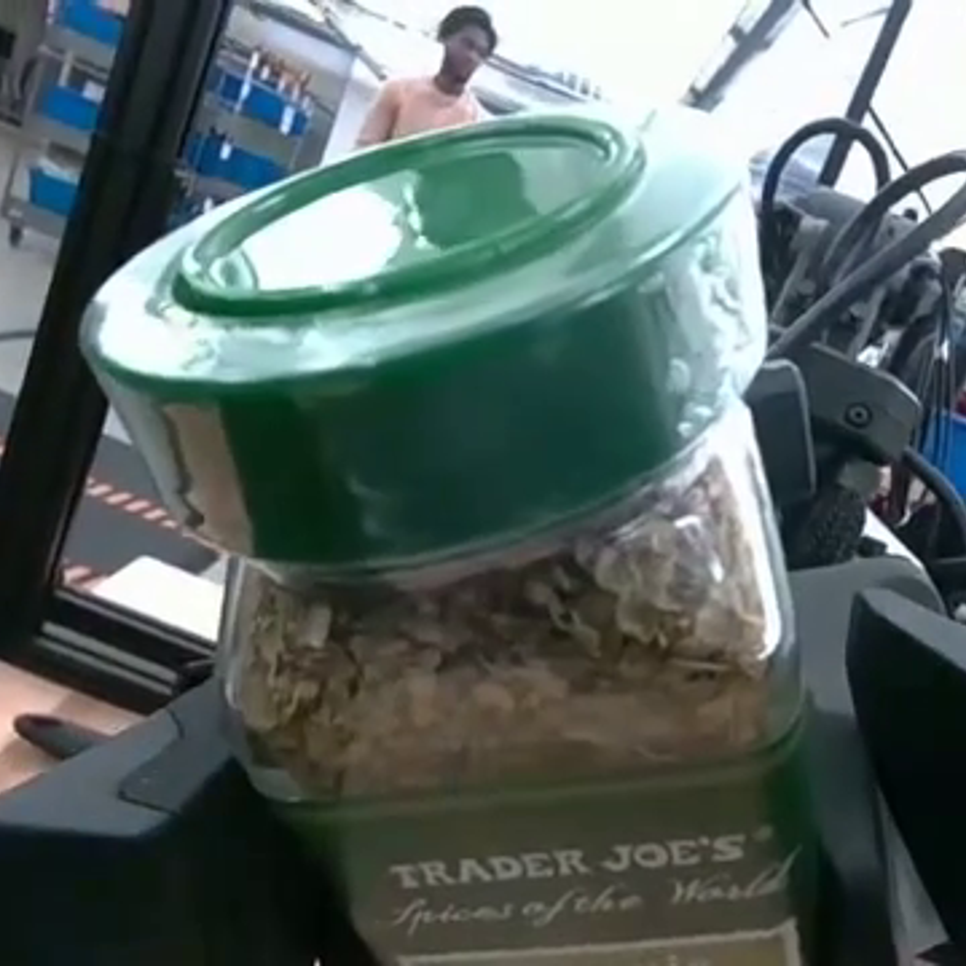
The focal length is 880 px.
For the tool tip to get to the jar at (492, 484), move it 0.014 m to the left, 0.035 m up and 0.041 m back.
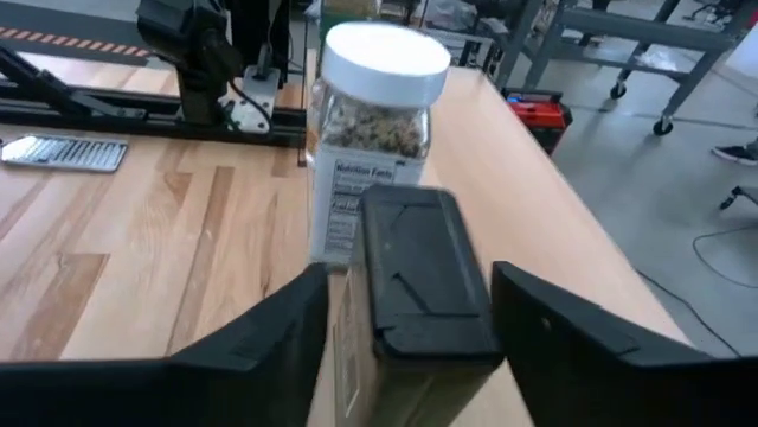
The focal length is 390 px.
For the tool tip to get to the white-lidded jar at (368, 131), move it 0.013 m to the left, 0.035 m up and 0.044 m forward.
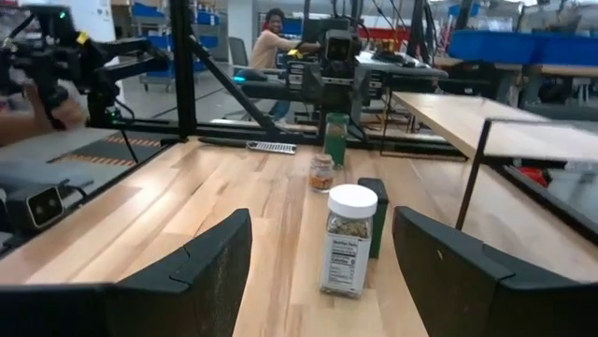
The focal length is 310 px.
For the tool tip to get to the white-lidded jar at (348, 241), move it 0.036 m to the right, 0.104 m down and 0.143 m forward.
